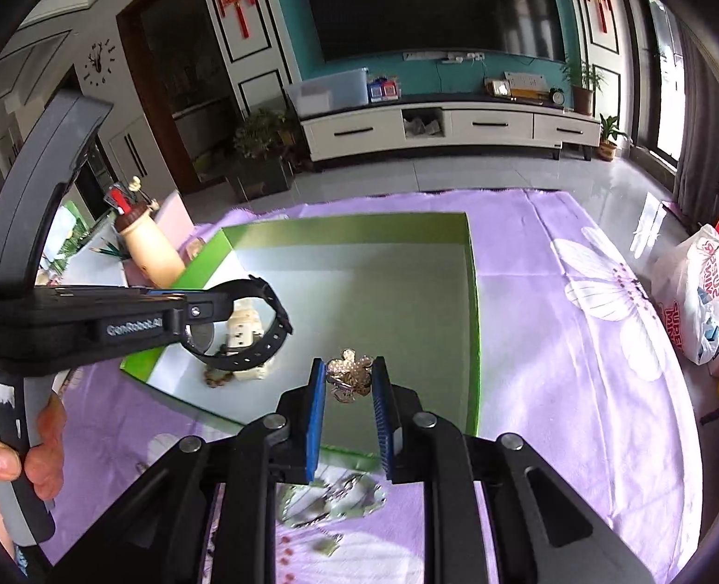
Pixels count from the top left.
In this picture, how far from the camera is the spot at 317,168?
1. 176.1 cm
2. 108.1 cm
1
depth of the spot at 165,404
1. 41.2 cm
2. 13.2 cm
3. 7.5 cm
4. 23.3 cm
4
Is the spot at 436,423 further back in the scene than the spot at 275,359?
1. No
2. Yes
1
